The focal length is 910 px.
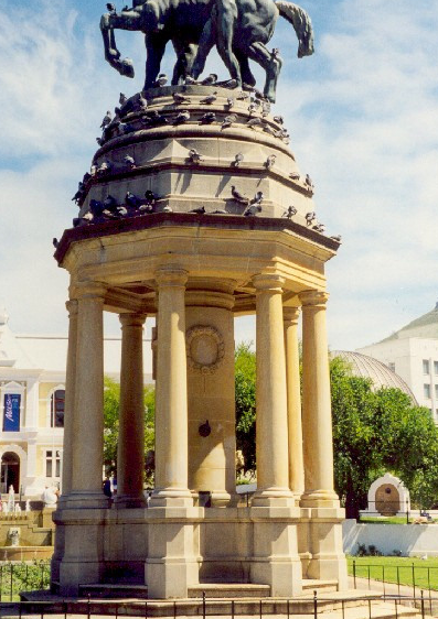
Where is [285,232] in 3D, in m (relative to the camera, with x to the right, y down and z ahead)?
(1.29, -1.49, 17.69)

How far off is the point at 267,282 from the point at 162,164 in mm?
3157

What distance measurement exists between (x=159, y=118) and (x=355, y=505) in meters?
38.8

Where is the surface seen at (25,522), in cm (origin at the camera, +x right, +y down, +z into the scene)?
(-901, 994, 4290)

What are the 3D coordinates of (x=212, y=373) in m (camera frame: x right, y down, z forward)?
(-0.14, 1.34, 19.12)

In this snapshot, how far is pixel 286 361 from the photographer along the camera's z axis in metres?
21.1

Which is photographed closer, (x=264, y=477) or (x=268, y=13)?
(x=264, y=477)

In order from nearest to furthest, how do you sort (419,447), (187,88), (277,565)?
(277,565)
(187,88)
(419,447)

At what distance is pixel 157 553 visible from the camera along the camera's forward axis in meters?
16.0

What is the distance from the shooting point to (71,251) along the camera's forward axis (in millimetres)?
19058

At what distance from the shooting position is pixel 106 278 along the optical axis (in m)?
18.0

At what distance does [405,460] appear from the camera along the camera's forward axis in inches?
2109

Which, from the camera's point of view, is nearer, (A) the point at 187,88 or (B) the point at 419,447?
(A) the point at 187,88

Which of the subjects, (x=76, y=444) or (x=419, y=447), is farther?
(x=419, y=447)

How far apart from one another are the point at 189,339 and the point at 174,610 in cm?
585

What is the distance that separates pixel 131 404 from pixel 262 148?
263 inches

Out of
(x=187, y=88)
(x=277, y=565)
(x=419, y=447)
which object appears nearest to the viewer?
(x=277, y=565)

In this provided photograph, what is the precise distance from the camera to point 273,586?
16265 mm

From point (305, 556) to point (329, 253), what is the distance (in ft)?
20.5

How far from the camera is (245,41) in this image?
20448 mm

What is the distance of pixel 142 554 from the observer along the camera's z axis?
1754 centimetres

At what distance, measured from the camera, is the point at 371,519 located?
65.7m

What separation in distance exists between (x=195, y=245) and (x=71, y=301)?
3.64 metres
